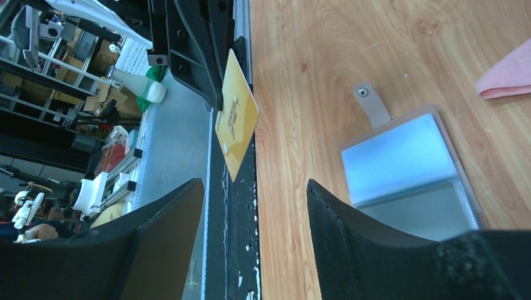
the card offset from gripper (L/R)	12 millimeters to the left.
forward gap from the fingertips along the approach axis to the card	48 millimeters.
